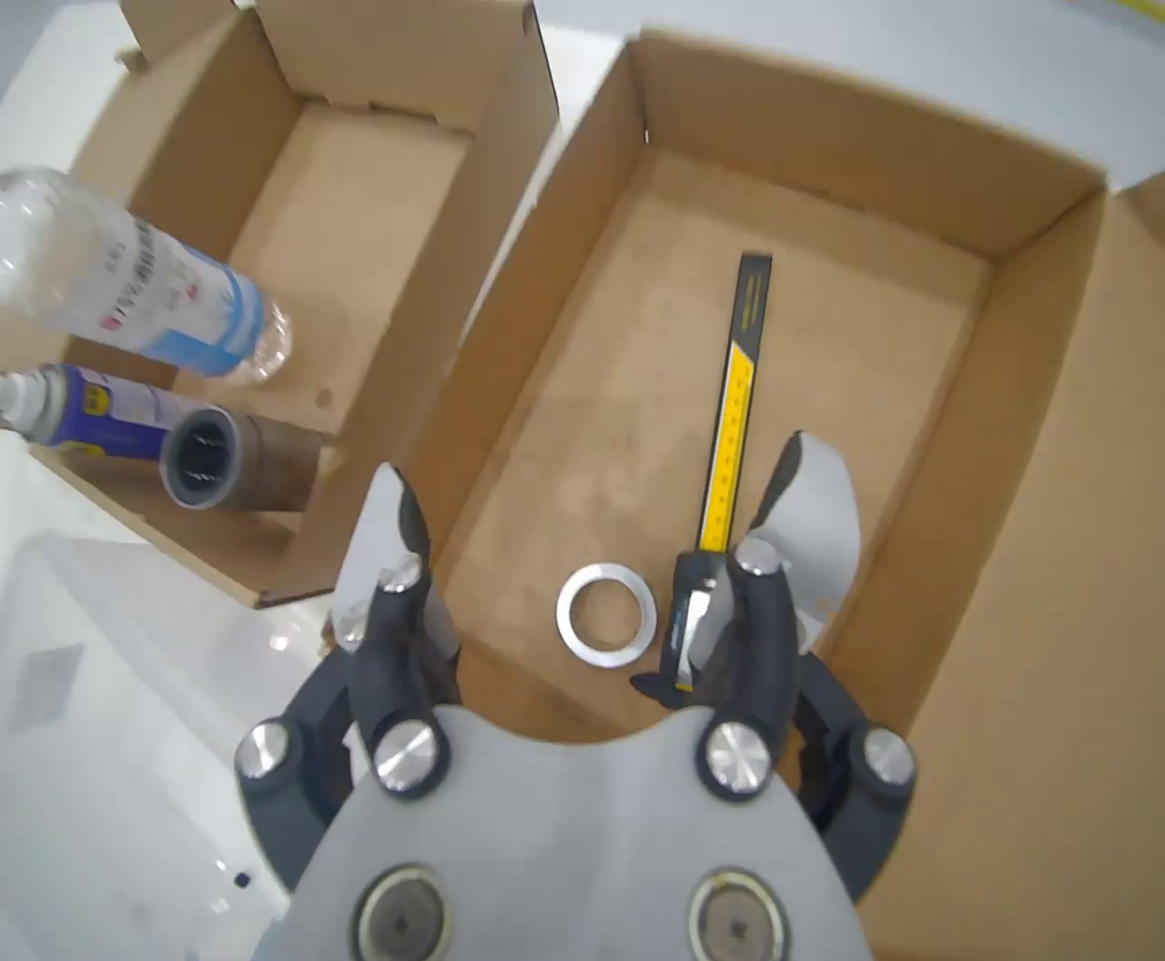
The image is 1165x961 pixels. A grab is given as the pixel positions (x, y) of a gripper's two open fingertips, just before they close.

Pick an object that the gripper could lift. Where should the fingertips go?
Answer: [[609, 545], [610, 680]]

